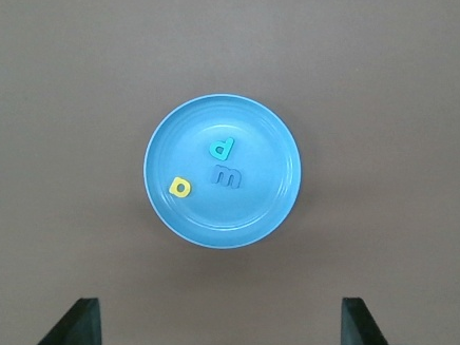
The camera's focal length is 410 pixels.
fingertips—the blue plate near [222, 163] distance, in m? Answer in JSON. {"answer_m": 0.373}
